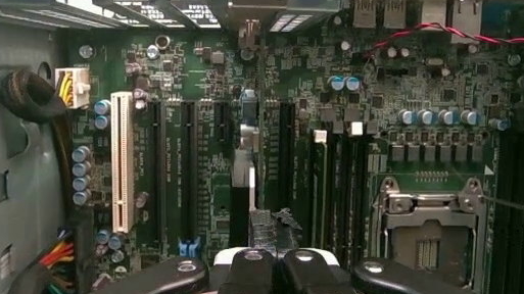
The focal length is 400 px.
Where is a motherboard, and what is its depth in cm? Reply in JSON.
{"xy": [366, 142], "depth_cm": 24.7}
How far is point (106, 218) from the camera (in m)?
0.254
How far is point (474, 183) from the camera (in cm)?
26.1
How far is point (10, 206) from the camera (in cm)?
20.2
